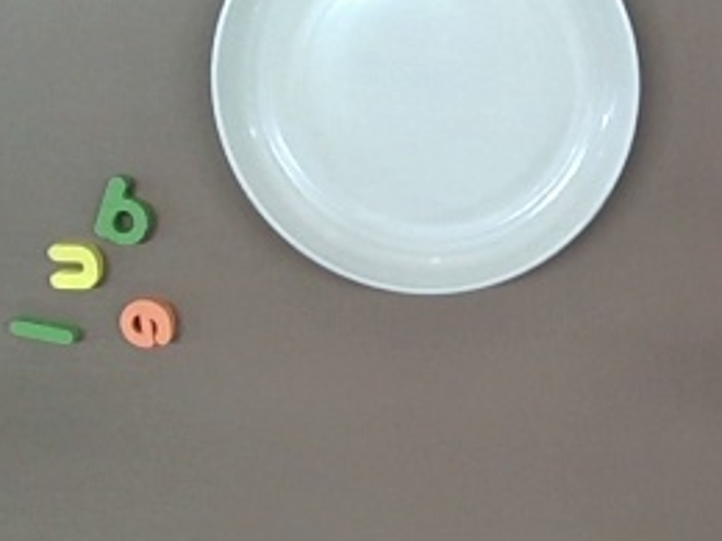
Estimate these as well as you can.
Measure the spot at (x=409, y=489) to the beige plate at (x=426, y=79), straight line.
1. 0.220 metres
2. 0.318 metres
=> 1
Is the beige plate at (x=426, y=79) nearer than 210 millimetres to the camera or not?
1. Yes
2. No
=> 2
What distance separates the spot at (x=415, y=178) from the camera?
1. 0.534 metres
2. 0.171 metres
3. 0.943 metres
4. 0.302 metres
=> 1
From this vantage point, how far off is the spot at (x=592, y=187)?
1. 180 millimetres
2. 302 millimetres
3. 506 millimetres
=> 3
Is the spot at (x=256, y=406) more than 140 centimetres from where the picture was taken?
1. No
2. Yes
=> 1
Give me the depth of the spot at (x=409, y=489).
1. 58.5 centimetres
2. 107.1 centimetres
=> 1
